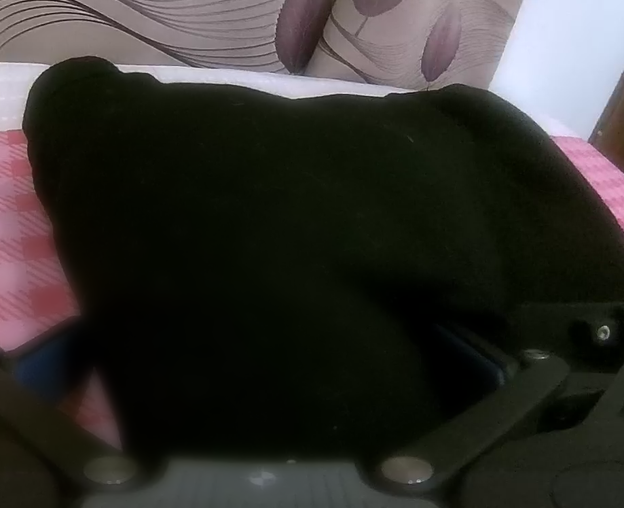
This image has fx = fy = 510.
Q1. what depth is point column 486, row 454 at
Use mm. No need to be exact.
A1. 72

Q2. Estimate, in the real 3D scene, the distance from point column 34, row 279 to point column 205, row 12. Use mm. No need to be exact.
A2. 238

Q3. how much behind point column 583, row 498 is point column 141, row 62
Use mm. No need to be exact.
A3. 265

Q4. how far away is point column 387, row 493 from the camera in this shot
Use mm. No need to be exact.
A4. 62

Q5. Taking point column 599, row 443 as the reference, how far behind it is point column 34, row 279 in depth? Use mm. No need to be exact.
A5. 97

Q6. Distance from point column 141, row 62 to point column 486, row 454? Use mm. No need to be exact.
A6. 330

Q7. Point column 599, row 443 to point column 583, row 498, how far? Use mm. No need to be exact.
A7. 13

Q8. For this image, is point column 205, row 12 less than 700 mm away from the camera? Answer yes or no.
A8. Yes

